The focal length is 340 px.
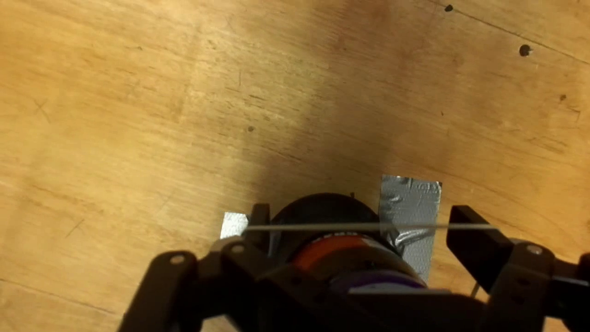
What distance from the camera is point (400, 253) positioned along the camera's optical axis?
0.875 ft

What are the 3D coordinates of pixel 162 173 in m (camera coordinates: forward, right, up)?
(0.253, -0.100, -0.004)

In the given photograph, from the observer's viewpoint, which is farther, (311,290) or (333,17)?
(333,17)

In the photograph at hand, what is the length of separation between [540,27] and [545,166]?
111 millimetres

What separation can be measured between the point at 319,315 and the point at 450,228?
0.105 meters

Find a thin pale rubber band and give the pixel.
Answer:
(332,228)

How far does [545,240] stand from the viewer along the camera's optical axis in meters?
0.276

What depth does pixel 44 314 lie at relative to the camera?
0.821 ft

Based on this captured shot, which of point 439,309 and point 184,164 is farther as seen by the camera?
point 184,164

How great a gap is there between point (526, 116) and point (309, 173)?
0.180 meters

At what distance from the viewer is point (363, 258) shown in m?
0.153

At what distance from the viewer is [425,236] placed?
10.56 inches

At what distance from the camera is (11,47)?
24.3cm

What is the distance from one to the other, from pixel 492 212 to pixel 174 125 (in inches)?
10.18

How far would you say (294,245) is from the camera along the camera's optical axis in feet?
0.686

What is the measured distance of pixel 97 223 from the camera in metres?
0.250

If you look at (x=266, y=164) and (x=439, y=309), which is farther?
(x=266, y=164)

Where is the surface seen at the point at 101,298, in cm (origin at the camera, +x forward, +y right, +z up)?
(25.3, -14.6, -9.8)
